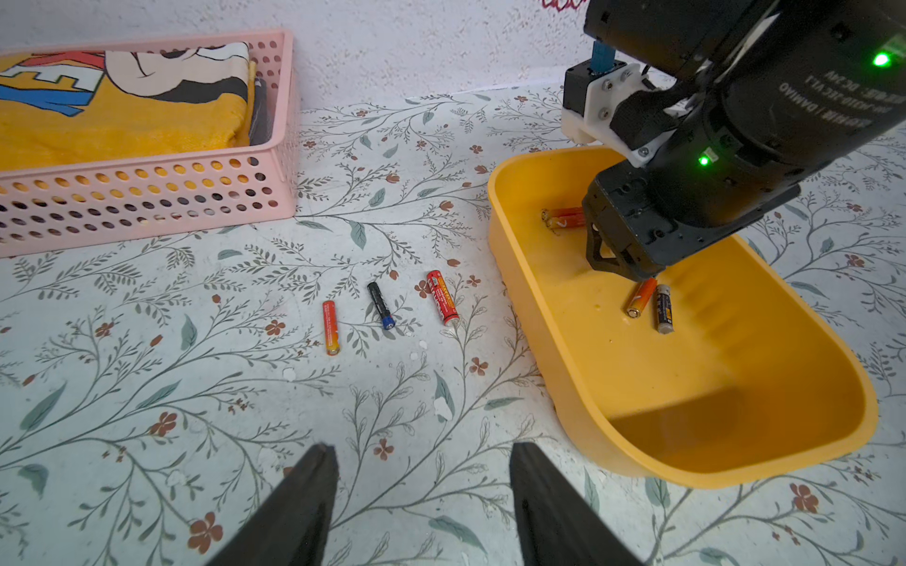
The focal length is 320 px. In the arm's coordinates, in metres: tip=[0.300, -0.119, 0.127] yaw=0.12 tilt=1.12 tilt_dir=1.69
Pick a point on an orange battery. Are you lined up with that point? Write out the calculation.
Orange battery: at (331, 333)
Spot straight below the gripper: (428, 498)
Gap right in the image ≈ -0.076 m
Gap up in the image ≈ 0.101 m
Image right, in the arm's axes = (cos(yaw), sin(yaw)) = (cos(0.12), sin(0.12)) = (0.993, 0.120)
Image up, in the arm's axes = (-sin(yaw), cos(yaw)) = (-0.120, 0.993)
Move = gap right × image right + gap up × image up = -0.076 × (0.993, 0.120) + 0.101 × (-0.120, 0.993) = (-0.088, 0.091) m
Target = tip + move = (0.300, -0.119) + (-0.088, 0.091) = (0.212, -0.028) m
Distance to move = √((-0.088)² + 0.091²) = 0.127 m
Lined up (within 0.02 m)? 0.127 ≥ 0.02, so no
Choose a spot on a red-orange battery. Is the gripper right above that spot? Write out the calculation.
Red-orange battery: at (435, 279)
Spot straight below the gripper: (428, 498)
Gap right in the image ≈ 0.004 m
Gap up in the image ≈ 0.148 m
Image right, in the arm's axes = (cos(yaw), sin(yaw)) = (cos(0.12), sin(0.12)) = (0.993, 0.120)
Image up, in the arm's axes = (-sin(yaw), cos(yaw)) = (-0.120, 0.993)
Move = gap right × image right + gap up × image up = 0.004 × (0.993, 0.120) + 0.148 × (-0.120, 0.993) = (-0.014, 0.147) m
Target = tip + move = (0.300, -0.119) + (-0.014, 0.147) = (0.286, 0.028) m
Distance to move = √((-0.014)² + 0.147²) = 0.148 m
Lined up (within 0.02 m)? 0.148 ≥ 0.02, so no
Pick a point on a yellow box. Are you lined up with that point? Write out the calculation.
Yellow box: at (737, 399)
Spot straight below the gripper: (428, 498)
Gap right in the image ≈ 0.220 m
Gap up in the image ≈ 0.055 m
Image right, in the arm's axes = (cos(yaw), sin(yaw)) = (cos(0.12), sin(0.12)) = (0.993, 0.120)
Image up, in the arm's axes = (-sin(yaw), cos(yaw)) = (-0.120, 0.993)
Move = gap right × image right + gap up × image up = 0.220 × (0.993, 0.120) + 0.055 × (-0.120, 0.993) = (0.212, 0.081) m
Target = tip + move = (0.300, -0.119) + (0.212, 0.081) = (0.512, -0.038) m
Distance to move = √(0.212² + 0.081²) = 0.227 m
Lined up (within 0.02 m)? 0.227 ≥ 0.02, so no
